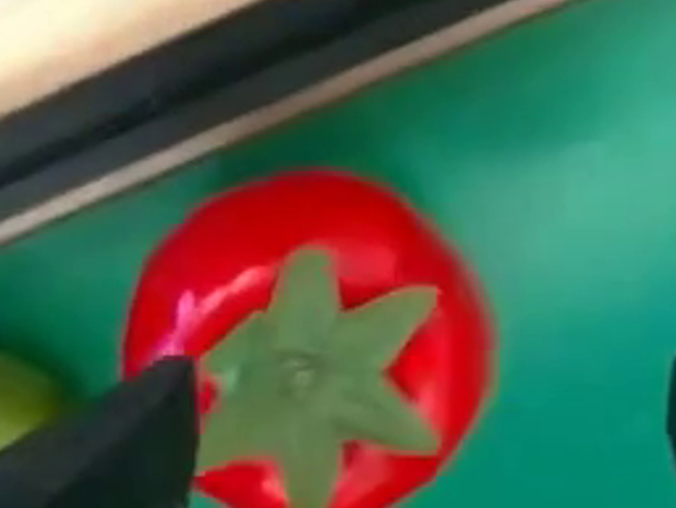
What's the z-distance of the spot at pixel column 601, row 51 from the camera?
1. 4 inches 2. 2 inches 3. 1 inch 4. 7 inches
Answer: 4. 7 inches
Estimate the camera's range to the spot at pixel column 285, row 193.
1. 6 inches 2. 13 inches
Answer: 1. 6 inches
Along the viewing direction, how far away is the spot at pixel column 14, row 406?
1. 4 inches 2. 7 inches
Answer: 2. 7 inches
